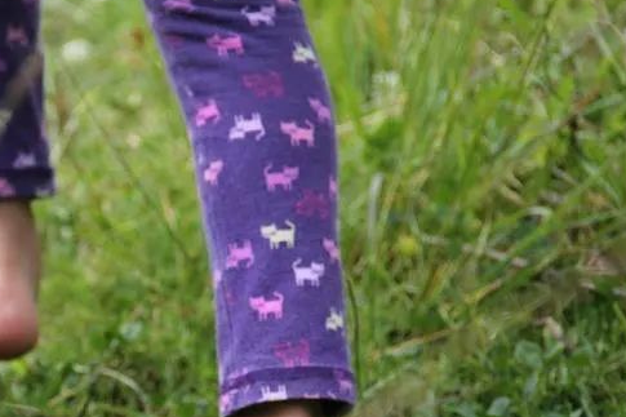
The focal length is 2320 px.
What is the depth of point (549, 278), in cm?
147.7
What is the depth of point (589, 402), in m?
1.34
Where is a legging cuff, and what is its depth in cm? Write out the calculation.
Pixel: (291, 389)
Endpoints: (220, 393), (355, 386)
Apparent size = sqrt((355 - 220)^2 + (393 - 386)^2) = 135 px
True size: about 6.8 cm
Distance = focal length * true size / apparent size = 2320 * 6.8 / 135 = 116.9 cm
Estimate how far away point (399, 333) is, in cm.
150.3
